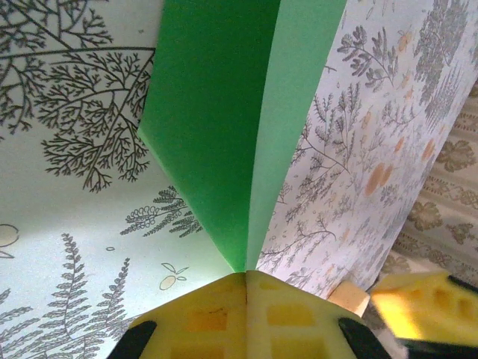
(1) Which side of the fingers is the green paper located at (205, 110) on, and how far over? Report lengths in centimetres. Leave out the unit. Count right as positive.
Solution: -1.4
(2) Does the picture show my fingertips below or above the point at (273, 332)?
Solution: above
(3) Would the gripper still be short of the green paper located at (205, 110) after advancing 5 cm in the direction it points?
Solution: no
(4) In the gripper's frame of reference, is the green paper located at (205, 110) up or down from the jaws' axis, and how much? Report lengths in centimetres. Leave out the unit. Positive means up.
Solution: 5.1
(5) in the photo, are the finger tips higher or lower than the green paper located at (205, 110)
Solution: lower
